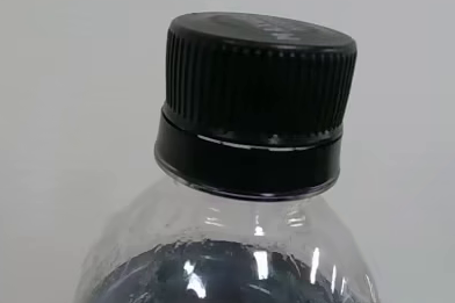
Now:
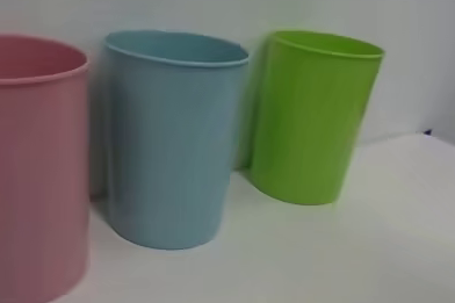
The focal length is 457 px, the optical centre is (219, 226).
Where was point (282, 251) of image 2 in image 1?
out of view
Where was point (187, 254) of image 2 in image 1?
out of view
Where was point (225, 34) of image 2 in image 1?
out of view
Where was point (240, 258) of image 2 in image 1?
out of view
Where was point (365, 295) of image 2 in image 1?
out of view
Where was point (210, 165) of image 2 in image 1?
out of view
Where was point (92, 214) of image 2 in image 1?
out of view
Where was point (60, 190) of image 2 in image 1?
out of view
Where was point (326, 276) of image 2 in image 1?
out of view
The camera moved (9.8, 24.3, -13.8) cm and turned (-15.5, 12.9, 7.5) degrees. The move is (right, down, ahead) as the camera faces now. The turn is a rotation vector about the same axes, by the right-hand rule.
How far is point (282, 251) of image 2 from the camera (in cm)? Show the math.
Same point in image 1: out of view, so can't triangulate
Estimated depth ≈ 58.2 cm
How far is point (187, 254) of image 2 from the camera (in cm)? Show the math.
Same point in image 1: out of view, so can't triangulate
Estimated depth ≈ 55.3 cm
